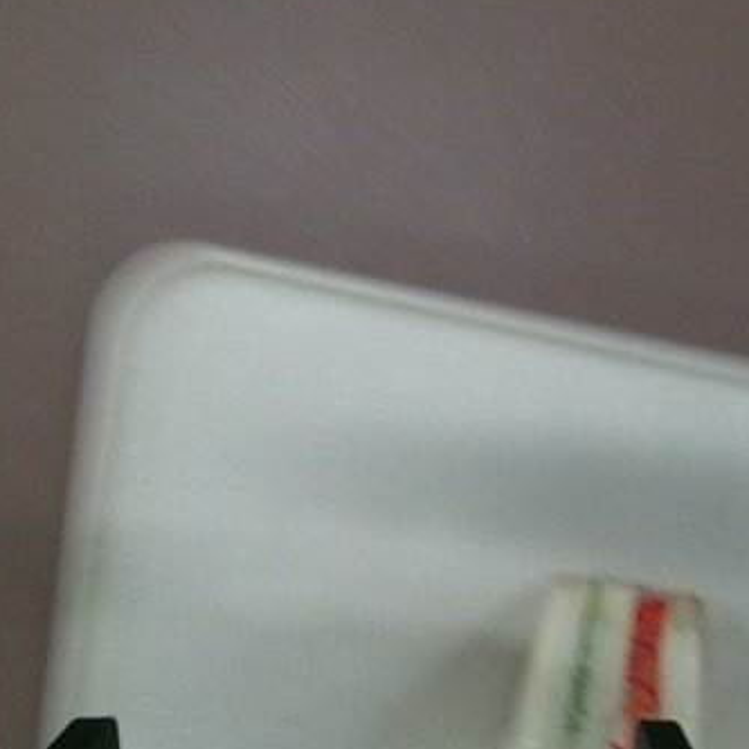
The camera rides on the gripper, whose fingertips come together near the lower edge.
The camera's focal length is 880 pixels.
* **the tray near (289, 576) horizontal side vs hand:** Left
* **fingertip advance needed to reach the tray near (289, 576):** 5in
